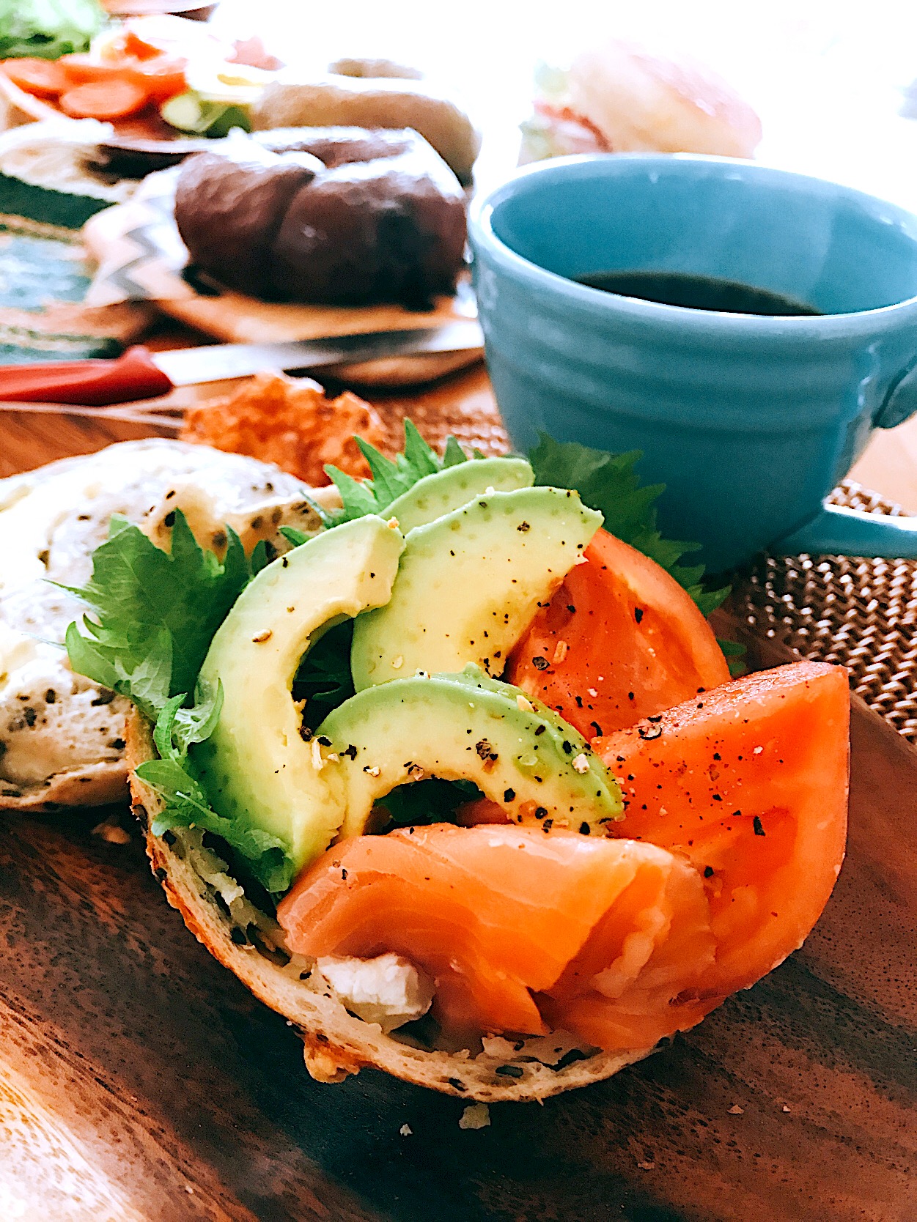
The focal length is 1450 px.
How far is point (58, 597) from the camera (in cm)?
31.1
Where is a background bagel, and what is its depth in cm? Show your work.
Pixel: (372, 113)
Edge pixels: (264, 91), (479, 135)
Size in the image = sqrt((479 - 264)**2 + (135 - 91)**2) = 219 px
True size ~ 9.4 cm
Depth = focal length * true size / size in the image = 1450 * 9.4 / 219 = 62.2 cm
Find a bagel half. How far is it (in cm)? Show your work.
Pixel: (318, 1001)
Edge pixels: (135, 810), (534, 1100)
Size in the image = sqrt((534 - 135)**2 + (1100 - 810)**2) = 493 px
True size ~ 8.3 cm
Depth = focal length * true size / size in the image = 1450 * 8.3 / 493 = 24.4 cm
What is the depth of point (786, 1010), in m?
0.276
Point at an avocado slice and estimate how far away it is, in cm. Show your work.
Pixel: (264, 677)
Edge pixels: (250, 824), (330, 530)
Size in the image = sqrt((330 - 250)**2 + (824 - 530)**2) = 305 px
True size ~ 5.2 cm
Depth = focal length * true size / size in the image = 1450 * 5.2 / 305 = 24.7 cm
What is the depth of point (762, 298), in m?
0.355
